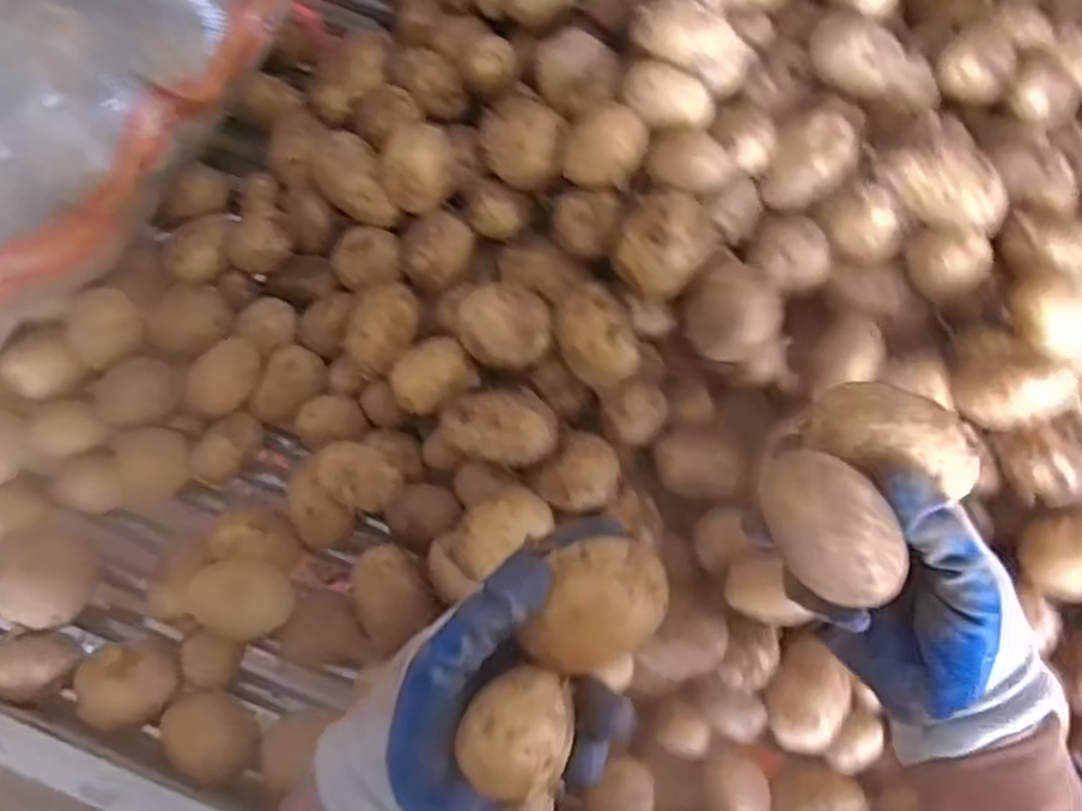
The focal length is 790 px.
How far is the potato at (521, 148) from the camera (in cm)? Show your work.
Edge pixels: (520, 94), (520, 190)
Actual span ≈ 6.7 cm
Span in pixels = 190 - 94 = 96 px
Depth = focal length * actual span / span in pixels = 790 * 6.7 / 96 = 55.1 cm
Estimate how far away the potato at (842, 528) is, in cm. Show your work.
Edge pixels: (794, 449), (874, 608)
Actual span ≈ 7.8 cm
Span in pixels = sqrt((874 - 794)^2 + (608 - 449)^2) = 178 px
Depth = focal length * actual span / span in pixels = 790 * 7.8 / 178 = 34.6 cm
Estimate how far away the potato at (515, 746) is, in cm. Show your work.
Edge pixels: (520, 665), (520, 810)
Actual span ≈ 6.0 cm
Span in pixels = 810 - 665 = 145 px
Depth = focal length * actual span / span in pixels = 790 * 6.0 / 145 = 32.7 cm
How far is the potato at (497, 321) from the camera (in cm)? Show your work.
Edge pixels: (454, 326), (551, 326)
Actual span ≈ 6.6 cm
Span in pixels = 551 - 454 = 97 px
Depth = focal length * actual span / span in pixels = 790 * 6.6 / 97 = 53.8 cm
